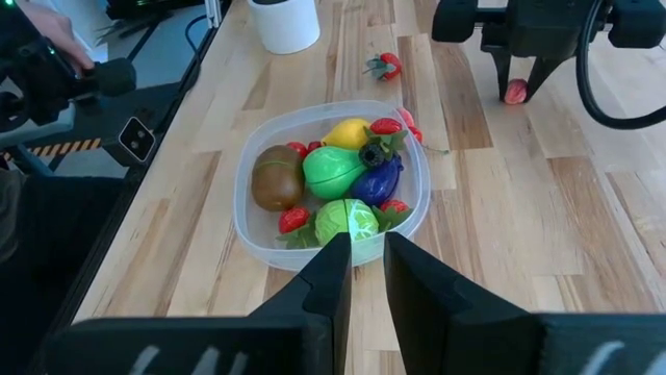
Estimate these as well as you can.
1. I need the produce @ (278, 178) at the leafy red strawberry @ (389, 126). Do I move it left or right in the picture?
right
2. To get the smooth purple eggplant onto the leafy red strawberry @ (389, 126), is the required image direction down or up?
up
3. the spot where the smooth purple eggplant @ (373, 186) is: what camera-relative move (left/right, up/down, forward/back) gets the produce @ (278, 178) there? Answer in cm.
right 8.3, then down 0.8, then back 2.1
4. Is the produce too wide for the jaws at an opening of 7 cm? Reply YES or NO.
NO
